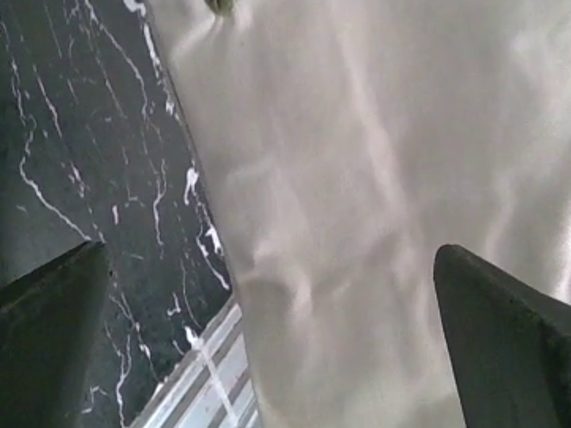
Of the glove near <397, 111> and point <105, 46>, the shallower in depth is the glove near <397, 111>.
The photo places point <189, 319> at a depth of 33.2 centimeters.
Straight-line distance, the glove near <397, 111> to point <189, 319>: 19.5 centimeters.
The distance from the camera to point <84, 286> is 13.0 centimeters.
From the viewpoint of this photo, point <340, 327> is 19.6 centimeters away.
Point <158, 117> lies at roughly 31.2 centimeters from the camera.
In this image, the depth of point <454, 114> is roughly 17.5 centimeters.
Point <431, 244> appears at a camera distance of 18.3 centimeters.
